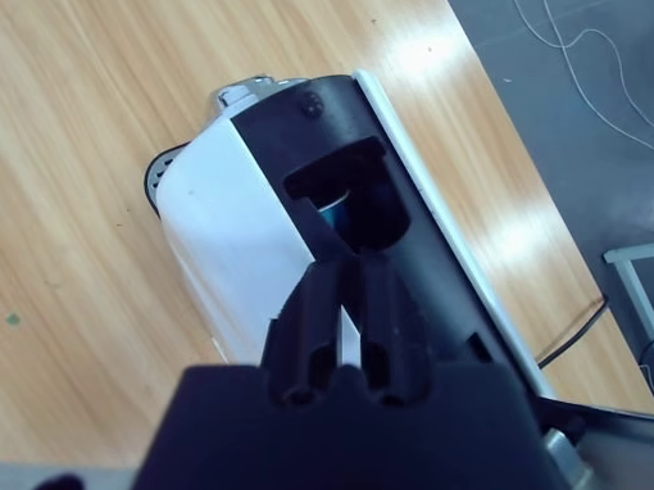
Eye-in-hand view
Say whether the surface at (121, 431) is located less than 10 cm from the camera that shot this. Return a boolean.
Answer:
False
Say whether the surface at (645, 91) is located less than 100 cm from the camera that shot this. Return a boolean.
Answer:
False
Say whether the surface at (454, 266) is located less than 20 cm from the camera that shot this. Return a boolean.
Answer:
True
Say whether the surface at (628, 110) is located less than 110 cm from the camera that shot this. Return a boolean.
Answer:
False
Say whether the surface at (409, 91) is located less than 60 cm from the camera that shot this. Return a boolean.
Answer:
True
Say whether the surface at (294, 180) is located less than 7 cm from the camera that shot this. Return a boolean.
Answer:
False
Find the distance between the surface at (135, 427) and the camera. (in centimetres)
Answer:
About 27.6 cm
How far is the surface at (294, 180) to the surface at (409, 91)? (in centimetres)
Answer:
About 34.7 cm
